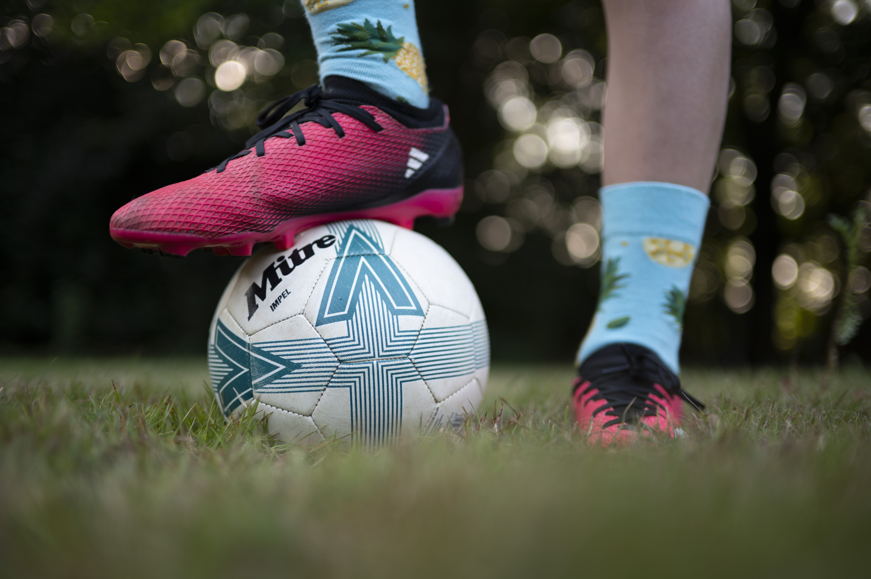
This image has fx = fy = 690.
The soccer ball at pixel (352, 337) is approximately 21 centimeters in width.
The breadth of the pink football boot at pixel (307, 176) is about 10 centimeters.
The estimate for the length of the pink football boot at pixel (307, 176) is 28 centimeters.
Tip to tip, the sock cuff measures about 9 centimeters.
